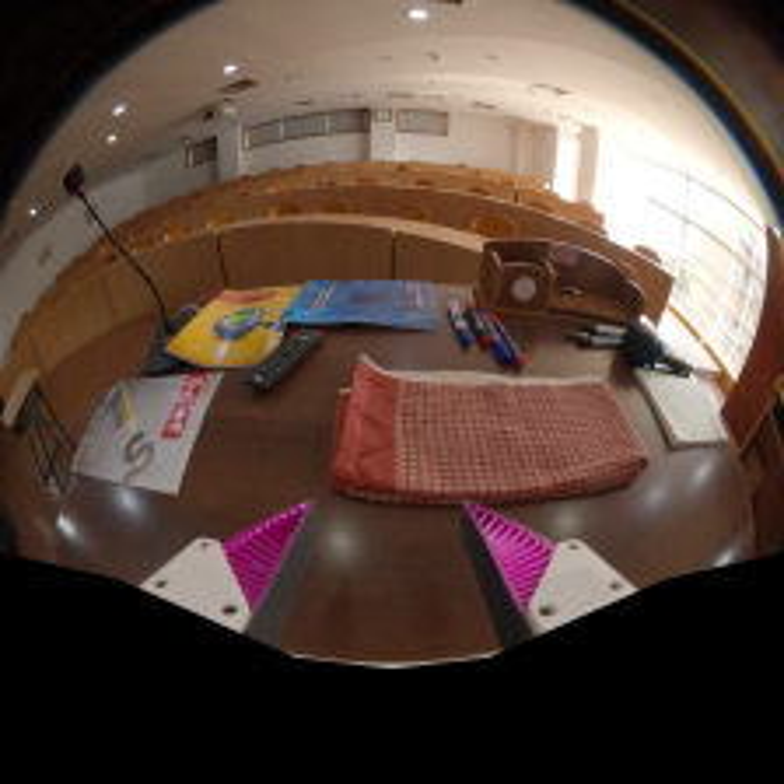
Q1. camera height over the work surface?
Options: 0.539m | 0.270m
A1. 0.270m

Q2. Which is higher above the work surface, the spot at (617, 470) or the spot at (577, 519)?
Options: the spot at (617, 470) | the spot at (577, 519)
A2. the spot at (617, 470)

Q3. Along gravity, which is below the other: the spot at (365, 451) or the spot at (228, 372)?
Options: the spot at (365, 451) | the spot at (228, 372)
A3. the spot at (228, 372)

